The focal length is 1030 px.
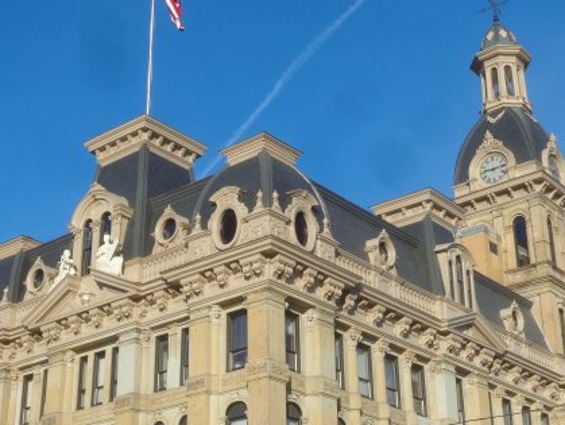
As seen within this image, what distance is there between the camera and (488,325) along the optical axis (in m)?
48.0

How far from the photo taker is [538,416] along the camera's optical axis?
171 ft

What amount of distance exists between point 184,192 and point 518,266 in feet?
80.6

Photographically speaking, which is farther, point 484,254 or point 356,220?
point 484,254

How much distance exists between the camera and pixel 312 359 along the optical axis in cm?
3801

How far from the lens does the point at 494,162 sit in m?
63.9

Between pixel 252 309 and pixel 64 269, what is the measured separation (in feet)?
40.4

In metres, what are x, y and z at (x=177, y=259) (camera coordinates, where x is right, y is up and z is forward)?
(-4.17, -1.87, 40.67)

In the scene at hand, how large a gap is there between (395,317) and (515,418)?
10867 millimetres

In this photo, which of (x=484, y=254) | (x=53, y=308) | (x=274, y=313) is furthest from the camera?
(x=484, y=254)

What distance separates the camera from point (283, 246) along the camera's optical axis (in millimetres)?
36981

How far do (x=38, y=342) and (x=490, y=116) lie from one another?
34971mm

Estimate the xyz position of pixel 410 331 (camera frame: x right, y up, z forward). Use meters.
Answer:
(5.52, -5.12, 44.09)

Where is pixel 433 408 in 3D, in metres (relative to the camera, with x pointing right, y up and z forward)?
(6.55, -8.48, 44.24)

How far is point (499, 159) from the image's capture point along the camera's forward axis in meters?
63.6

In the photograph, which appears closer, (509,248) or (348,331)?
(348,331)

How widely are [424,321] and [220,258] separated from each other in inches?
432

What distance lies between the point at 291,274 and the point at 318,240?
2.60 meters

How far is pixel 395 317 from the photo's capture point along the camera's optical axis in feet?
142

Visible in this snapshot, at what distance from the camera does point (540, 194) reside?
200 ft

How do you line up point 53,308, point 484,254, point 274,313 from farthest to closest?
point 484,254
point 53,308
point 274,313

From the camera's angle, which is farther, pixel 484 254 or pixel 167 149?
pixel 484 254

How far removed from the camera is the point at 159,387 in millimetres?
40069
